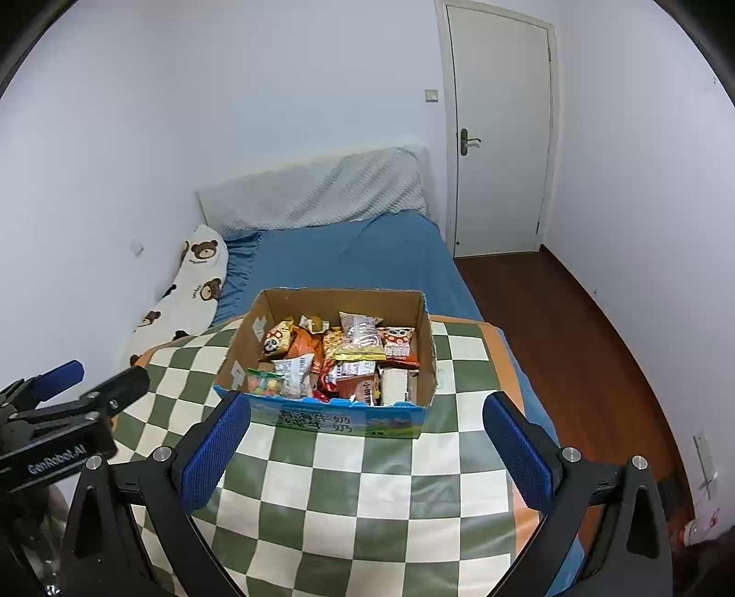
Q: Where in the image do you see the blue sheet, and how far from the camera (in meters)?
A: <349, 253>, 1.50 m
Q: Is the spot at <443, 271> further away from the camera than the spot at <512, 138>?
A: no
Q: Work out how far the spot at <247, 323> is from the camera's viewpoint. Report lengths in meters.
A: 0.52
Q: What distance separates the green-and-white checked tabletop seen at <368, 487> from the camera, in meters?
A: 0.39
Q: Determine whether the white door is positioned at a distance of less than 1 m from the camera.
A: no
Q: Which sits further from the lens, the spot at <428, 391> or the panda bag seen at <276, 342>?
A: panda bag seen at <276, 342>
